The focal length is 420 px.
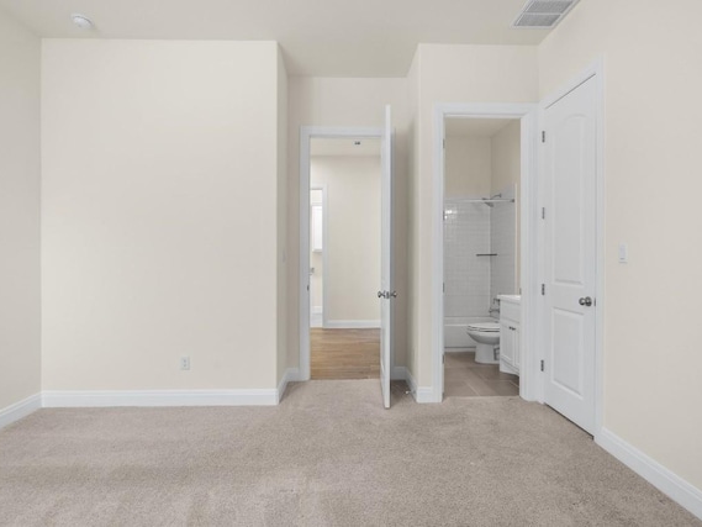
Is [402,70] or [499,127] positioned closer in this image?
[402,70]

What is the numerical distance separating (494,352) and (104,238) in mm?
3815

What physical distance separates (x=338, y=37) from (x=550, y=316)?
2.58 metres

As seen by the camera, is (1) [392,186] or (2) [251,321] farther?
(1) [392,186]

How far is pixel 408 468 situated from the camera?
222 centimetres

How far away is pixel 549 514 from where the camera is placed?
1.82 m

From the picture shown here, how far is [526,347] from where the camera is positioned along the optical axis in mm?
3266

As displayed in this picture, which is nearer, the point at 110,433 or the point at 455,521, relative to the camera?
the point at 455,521

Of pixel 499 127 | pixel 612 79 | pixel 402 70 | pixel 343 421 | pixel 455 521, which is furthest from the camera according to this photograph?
pixel 499 127

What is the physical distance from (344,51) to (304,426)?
9.29ft

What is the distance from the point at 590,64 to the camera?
2.59 metres

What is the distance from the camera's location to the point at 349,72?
12.3ft

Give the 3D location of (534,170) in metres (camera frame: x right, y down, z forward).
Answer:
(1.40, -0.70, 3.21)

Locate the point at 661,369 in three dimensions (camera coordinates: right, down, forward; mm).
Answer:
(1509, 515, 2049)

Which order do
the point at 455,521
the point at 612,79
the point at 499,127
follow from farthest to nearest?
the point at 499,127 > the point at 612,79 > the point at 455,521

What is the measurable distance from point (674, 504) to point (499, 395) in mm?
1544

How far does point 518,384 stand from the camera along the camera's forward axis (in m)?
3.75

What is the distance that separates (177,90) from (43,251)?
1.56 metres

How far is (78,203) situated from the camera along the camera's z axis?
316 centimetres

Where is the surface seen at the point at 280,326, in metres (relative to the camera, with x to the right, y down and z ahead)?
(-0.57, 0.51, 3.42)

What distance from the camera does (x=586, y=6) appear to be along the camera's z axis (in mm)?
2615

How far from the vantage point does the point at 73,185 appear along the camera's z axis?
3.16 meters

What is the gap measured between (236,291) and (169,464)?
130 centimetres
